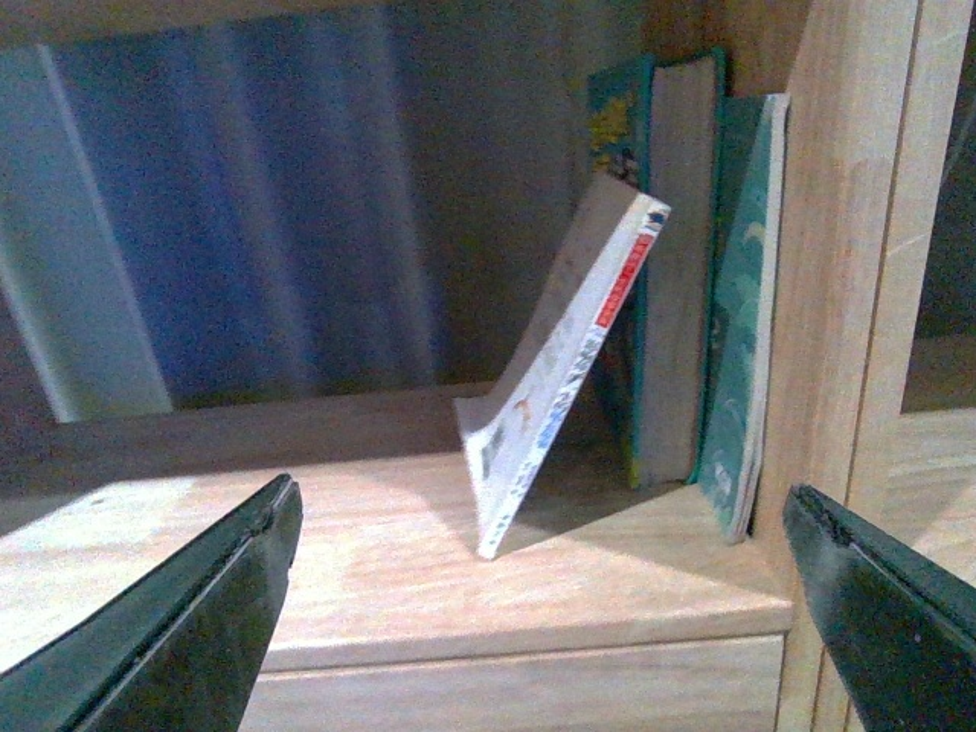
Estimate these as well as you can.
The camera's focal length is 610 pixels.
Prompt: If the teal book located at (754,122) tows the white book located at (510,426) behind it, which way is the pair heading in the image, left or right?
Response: right

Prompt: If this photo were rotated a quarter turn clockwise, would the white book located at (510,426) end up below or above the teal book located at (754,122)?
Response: above

